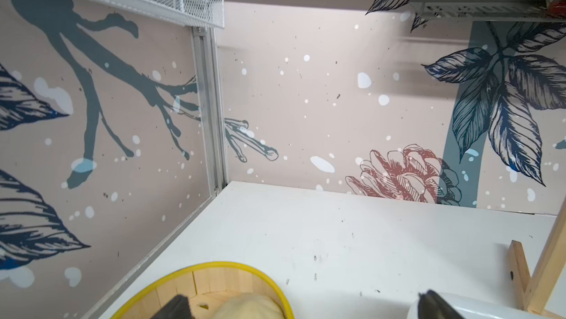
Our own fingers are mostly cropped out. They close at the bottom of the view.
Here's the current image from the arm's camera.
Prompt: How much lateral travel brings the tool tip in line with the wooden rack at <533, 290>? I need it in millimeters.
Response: right 266mm

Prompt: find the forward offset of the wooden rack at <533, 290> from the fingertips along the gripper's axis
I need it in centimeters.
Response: 11.9cm

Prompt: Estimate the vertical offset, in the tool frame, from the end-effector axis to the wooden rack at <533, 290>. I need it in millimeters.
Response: down 148mm

